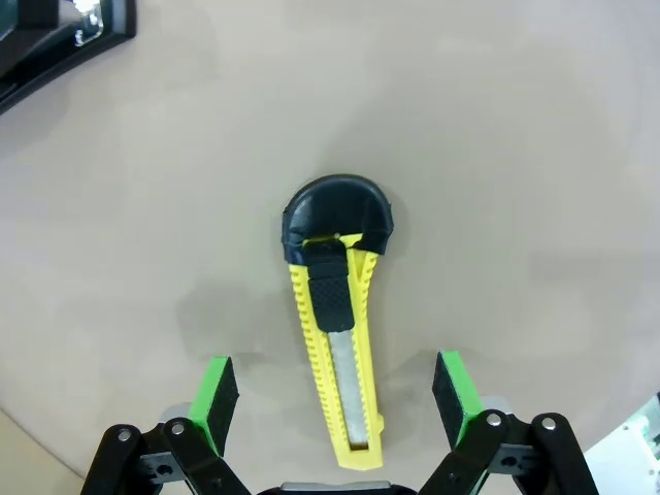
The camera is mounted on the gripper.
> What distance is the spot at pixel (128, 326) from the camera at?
approximately 5.9 in
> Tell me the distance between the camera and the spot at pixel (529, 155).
approximately 4.5 in
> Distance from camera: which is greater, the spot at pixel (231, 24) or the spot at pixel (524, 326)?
the spot at pixel (524, 326)
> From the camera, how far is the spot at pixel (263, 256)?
approximately 5.3 in
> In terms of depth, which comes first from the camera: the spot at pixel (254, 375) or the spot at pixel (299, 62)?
the spot at pixel (299, 62)
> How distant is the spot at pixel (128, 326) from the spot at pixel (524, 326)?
approximately 6.8 in
